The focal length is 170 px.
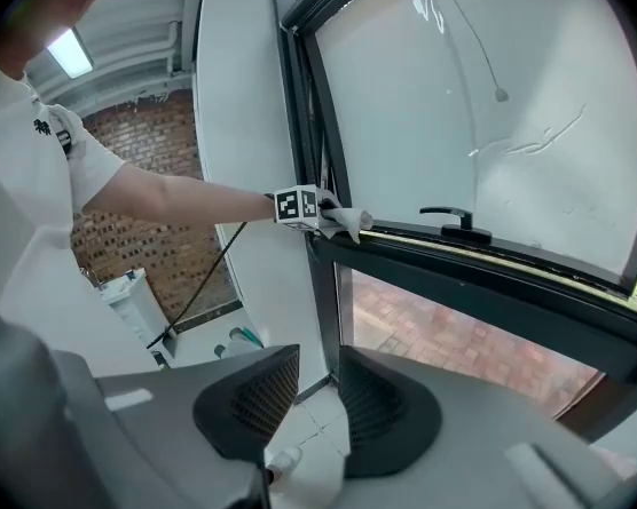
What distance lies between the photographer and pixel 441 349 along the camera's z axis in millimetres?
1014

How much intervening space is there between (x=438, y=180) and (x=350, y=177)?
0.280 metres

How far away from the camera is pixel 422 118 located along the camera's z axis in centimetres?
29.3

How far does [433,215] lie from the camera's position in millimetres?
362

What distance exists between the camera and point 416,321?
130.8cm

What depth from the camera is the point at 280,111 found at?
0.447 m

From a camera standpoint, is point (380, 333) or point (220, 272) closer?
point (380, 333)

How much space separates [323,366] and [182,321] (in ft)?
4.923

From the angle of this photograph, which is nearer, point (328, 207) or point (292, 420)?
point (328, 207)

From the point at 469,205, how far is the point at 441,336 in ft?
4.239

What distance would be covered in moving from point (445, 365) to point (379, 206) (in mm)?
1206

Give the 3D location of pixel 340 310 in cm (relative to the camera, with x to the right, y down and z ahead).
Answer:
(10.2, 25.7, 76.3)

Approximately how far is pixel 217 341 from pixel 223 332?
0.370 feet

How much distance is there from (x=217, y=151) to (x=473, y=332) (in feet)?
6.245

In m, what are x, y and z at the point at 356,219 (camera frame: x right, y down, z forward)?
(0.088, -0.082, 0.390)

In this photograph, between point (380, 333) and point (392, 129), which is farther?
point (380, 333)

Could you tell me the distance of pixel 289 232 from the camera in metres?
0.569

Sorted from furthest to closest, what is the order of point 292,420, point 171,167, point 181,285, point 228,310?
point 228,310
point 181,285
point 171,167
point 292,420

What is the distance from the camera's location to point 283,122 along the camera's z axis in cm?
46.4

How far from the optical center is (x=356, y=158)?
1.588 ft

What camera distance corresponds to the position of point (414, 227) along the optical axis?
40.7 cm

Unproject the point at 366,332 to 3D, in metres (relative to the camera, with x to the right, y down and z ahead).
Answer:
(0.394, 0.645, 1.325)

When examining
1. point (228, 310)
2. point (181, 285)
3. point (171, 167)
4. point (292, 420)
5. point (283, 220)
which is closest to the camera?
point (283, 220)
